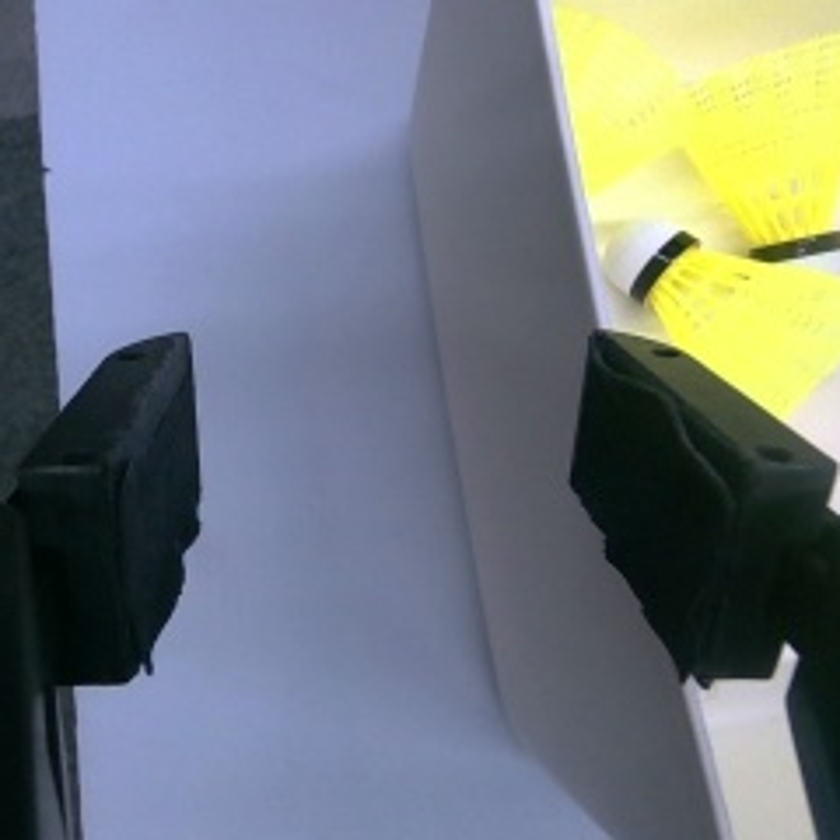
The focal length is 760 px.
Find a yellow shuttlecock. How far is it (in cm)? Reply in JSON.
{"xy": [775, 106], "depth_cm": 23.4}
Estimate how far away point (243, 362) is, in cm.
26.2
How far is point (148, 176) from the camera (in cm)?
27.4
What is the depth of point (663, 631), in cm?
8.8
